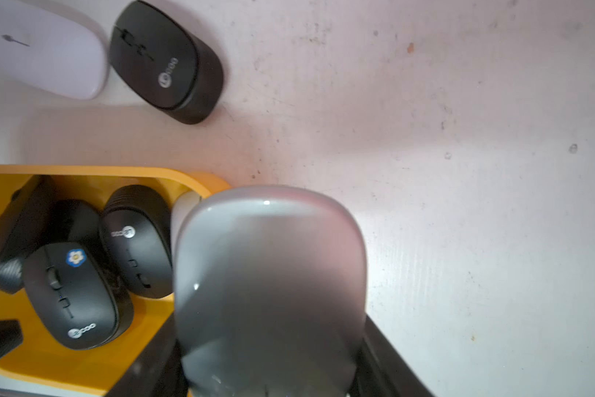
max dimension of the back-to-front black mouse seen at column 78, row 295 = 0.09 m
